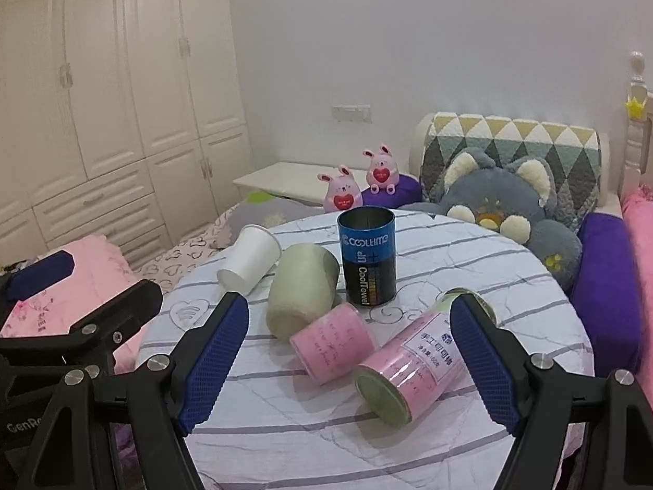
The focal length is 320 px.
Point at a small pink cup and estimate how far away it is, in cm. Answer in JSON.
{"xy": [334, 344], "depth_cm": 27.5}
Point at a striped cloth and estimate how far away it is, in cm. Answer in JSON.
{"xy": [354, 457], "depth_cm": 20.6}
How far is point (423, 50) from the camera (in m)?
1.215
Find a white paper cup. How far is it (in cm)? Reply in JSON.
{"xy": [248, 258], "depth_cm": 42.7}
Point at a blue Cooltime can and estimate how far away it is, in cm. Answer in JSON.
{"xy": [367, 257], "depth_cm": 35.5}
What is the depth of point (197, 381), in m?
0.071
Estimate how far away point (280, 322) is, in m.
0.324
